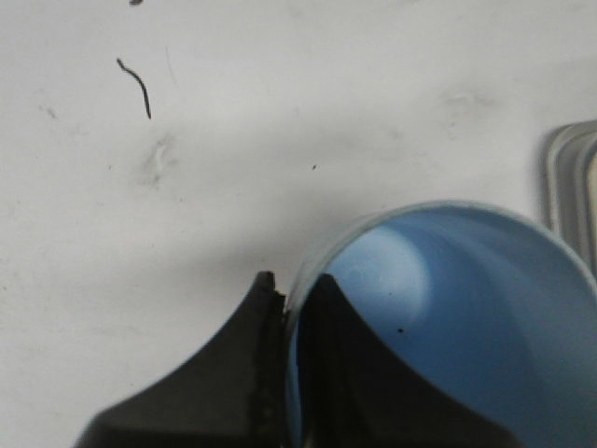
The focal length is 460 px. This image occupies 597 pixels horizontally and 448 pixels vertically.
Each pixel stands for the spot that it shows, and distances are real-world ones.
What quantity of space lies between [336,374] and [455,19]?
9.21 inches

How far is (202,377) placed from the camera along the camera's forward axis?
73mm

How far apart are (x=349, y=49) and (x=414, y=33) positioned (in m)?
0.037

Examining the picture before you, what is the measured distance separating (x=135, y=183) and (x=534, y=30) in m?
0.236

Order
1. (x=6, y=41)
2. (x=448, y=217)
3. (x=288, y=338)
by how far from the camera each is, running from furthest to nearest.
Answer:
(x=6, y=41)
(x=448, y=217)
(x=288, y=338)

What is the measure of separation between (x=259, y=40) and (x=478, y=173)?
5.61 inches

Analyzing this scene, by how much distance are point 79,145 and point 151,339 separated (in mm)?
112

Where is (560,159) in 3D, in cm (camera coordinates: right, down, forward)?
(13.4, -2.3, 23.7)

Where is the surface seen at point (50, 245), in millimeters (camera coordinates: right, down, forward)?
(-133, 23, 247)

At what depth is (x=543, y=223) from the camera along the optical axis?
260 mm

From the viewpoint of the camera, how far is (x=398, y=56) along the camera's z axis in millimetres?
255

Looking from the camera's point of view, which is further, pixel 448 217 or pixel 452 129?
pixel 452 129

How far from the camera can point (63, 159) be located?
247 millimetres

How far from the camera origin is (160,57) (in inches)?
9.77

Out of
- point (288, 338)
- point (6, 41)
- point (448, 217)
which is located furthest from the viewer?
point (6, 41)

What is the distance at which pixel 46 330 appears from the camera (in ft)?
0.813

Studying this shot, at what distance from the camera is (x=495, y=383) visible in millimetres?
154

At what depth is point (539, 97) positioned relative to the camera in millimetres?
259

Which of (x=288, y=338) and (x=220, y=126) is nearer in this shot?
(x=288, y=338)

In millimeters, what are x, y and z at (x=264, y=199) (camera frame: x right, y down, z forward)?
(-19, -2, 253)

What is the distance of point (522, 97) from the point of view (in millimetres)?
258

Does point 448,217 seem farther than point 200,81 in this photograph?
No
